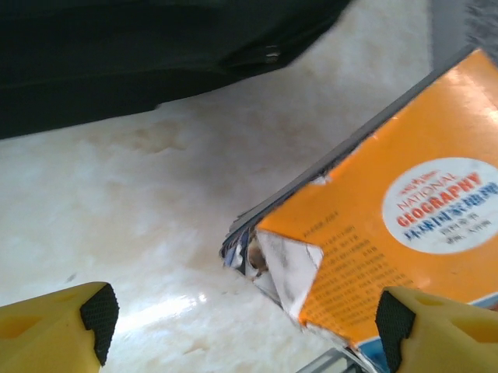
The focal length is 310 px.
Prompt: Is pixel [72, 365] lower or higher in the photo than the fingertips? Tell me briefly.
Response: Pixel [72, 365] is lower in the photo.

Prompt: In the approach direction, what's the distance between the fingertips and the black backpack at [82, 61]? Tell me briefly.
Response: The black backpack: 67 mm.

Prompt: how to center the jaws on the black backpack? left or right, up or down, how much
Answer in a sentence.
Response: The offset is 69 mm left and 64 mm up.

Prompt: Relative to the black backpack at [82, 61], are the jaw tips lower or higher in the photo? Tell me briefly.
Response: The jaw tips are lower in the photo.

